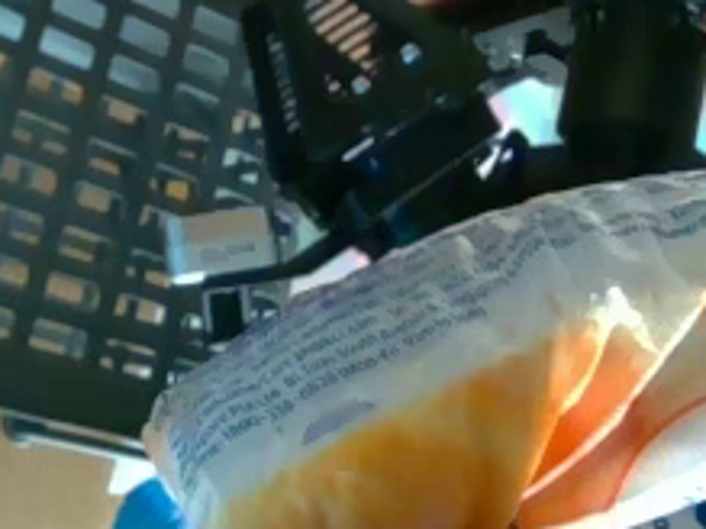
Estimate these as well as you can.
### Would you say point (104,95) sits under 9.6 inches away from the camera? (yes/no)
no

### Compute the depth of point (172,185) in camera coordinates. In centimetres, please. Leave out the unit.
53

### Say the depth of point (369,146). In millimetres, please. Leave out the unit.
365

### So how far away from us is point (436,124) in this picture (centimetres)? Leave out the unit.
37

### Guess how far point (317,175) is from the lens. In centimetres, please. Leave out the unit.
38

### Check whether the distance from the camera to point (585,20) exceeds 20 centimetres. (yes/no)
yes

